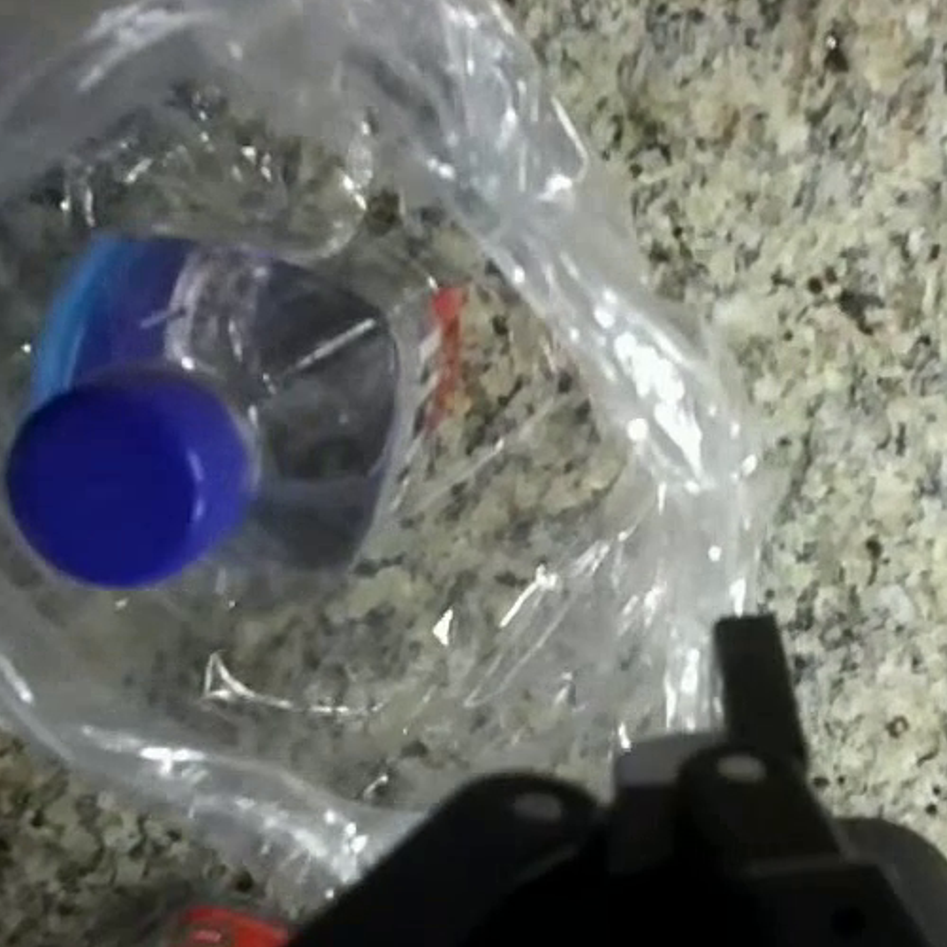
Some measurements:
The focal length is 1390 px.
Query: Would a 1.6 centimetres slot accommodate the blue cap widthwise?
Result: No.
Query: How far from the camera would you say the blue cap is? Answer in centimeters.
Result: 19.7 centimetres.
